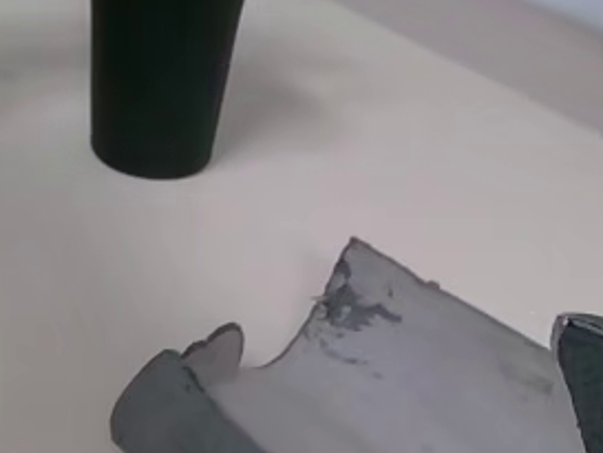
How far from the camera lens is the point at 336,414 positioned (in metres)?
0.293

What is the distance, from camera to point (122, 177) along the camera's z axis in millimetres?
414

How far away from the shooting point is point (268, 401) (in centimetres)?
29.1

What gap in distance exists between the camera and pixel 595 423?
0.318 feet

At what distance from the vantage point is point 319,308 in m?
0.329

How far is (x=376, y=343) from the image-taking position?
318 mm

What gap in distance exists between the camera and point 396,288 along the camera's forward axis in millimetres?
325
